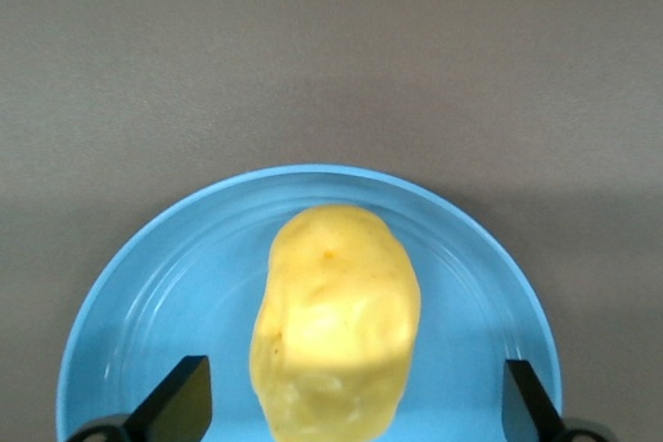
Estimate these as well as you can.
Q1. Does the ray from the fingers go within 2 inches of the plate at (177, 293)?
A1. no

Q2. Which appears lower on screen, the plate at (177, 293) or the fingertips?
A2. the fingertips

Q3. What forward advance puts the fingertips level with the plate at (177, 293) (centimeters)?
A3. 4.5 centimeters

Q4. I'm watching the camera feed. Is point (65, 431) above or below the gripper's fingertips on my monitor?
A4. below

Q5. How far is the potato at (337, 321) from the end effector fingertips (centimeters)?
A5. 1.8 centimeters

